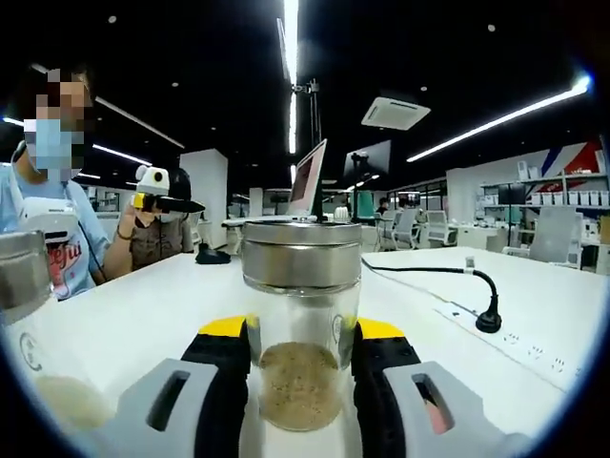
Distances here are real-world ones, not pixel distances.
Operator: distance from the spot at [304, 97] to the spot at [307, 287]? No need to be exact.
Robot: Roughly 11 ft.
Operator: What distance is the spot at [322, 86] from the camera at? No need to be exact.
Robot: Roughly 7 ft.
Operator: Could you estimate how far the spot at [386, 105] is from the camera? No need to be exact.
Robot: Roughly 8 ft.
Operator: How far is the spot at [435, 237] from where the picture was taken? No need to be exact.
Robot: Roughly 10 ft.
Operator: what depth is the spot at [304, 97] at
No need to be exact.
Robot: Roughly 9 ft.
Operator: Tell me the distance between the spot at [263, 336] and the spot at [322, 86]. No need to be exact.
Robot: Roughly 10 ft.
